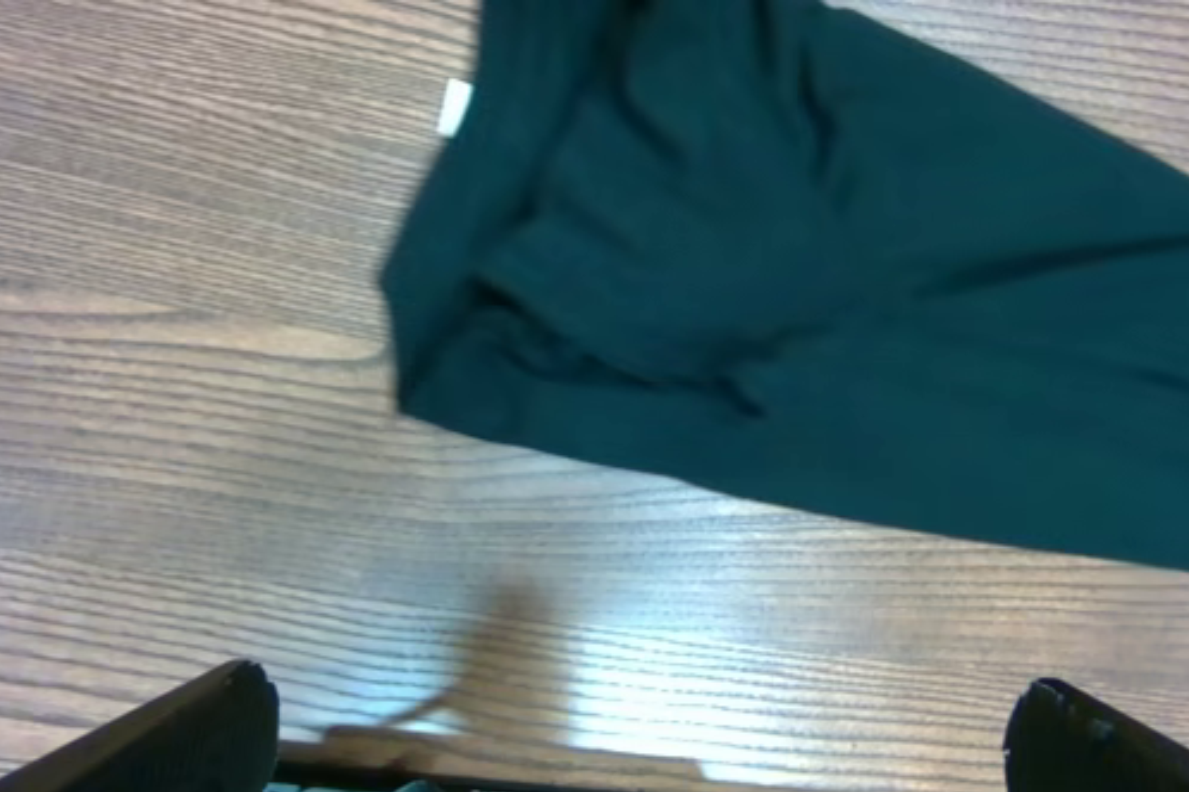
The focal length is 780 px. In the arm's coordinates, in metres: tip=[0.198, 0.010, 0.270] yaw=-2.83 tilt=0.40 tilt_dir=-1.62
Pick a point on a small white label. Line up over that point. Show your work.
Small white label: pixel (457, 94)
Spot straight below the gripper: (559, 453)
Error right in the image ~ -0.047 m
Error up in the image ~ 0.164 m
Image right, in the arm's axes = (cos(yaw), sin(yaw)) = (cos(-2.83), sin(-2.83)) = (-0.952, -0.307)
Image up, in the arm's axes = (-sin(yaw), cos(yaw)) = (0.307, -0.952)
Move = error right * image right + error up * image up = -0.047 * (-0.952, -0.307) + 0.164 * (0.307, -0.952) = (0.095, -0.142) m
Target = tip + move = (0.198, 0.010) + (0.095, -0.142) = (0.293, -0.132) m
Length of the move = sqrt(0.095**2 + (-0.142)**2) = 0.171 m
Lined up already (within 0.02 m)? 0.171 >= 0.02, so no
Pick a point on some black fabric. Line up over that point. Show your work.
Black fabric: pixel (791, 275)
Spot straight below the gripper: (559, 453)
Error right in the image ~ 0.112 m
Error up in the image ~ 0.087 m
Image right, in the arm's axes = (cos(yaw), sin(yaw)) = (cos(-2.83), sin(-2.83)) = (-0.952, -0.307)
Image up, in the arm's axes = (-sin(yaw), cos(yaw)) = (0.307, -0.952)
Move = error right * image right + error up * image up = 0.112 * (-0.952, -0.307) + 0.087 * (0.307, -0.952) = (-0.080, -0.117) m
Target = tip + move = (0.198, 0.010) + (-0.080, -0.117) = (0.118, -0.107) m
Length of the move = sqrt((-0.080)**2 + (-0.117)**2) = 0.142 m
Lined up already (within 0.02 m)? 0.142 >= 0.02, so no
